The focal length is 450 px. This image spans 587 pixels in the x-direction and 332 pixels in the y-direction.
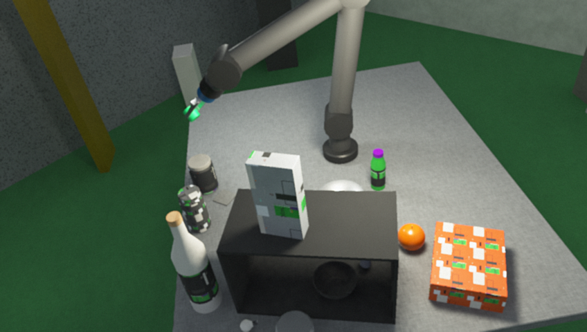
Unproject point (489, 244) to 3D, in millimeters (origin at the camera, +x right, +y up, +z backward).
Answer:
(470, -188, -1080)

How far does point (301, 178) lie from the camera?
874mm

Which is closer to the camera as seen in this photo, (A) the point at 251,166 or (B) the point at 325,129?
(A) the point at 251,166

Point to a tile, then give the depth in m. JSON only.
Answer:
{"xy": [224, 197], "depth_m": 1.406}

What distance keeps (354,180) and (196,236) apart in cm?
50.4

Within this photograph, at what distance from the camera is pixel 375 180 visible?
1334mm

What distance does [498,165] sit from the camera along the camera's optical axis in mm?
1382

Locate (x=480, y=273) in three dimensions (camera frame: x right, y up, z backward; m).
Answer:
(0.423, -0.244, -1.022)

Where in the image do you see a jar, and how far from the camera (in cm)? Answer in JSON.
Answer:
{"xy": [194, 209], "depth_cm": 123.9}

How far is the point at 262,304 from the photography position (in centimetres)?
108.9

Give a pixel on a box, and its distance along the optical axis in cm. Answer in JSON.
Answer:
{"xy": [278, 194], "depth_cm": 86.9}

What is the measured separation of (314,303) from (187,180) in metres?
0.649

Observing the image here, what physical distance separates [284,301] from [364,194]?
32.8 centimetres

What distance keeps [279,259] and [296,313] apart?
0.189m

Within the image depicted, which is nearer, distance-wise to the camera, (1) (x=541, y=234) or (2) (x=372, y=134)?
(1) (x=541, y=234)

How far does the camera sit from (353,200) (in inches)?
39.79

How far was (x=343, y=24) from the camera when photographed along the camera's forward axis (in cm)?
119.8

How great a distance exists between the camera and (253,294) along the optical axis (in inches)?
43.82

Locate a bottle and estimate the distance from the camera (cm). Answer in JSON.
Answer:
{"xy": [193, 267], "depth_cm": 98.8}

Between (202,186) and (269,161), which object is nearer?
(269,161)

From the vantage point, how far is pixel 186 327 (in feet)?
3.521
